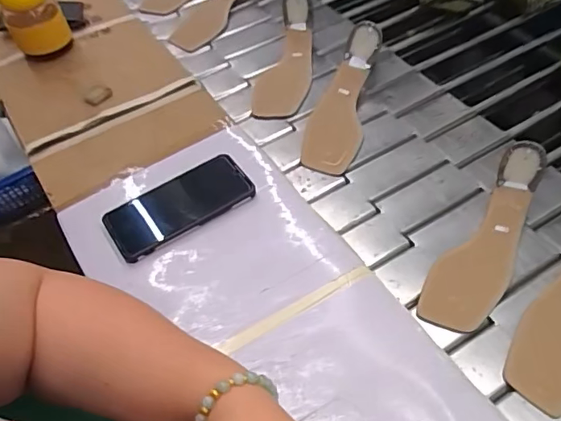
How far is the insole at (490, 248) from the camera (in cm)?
53.6
